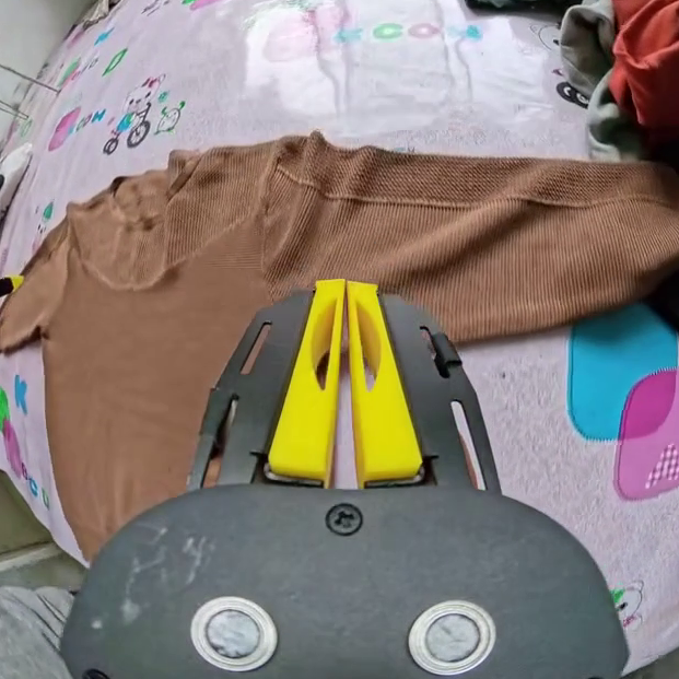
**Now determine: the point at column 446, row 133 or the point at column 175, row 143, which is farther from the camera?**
point at column 175, row 143

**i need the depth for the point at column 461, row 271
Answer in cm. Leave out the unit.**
23.6

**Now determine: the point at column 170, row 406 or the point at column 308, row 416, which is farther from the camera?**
point at column 170, row 406

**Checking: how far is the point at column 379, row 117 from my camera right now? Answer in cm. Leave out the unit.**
25.9

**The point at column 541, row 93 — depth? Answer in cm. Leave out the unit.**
21.2

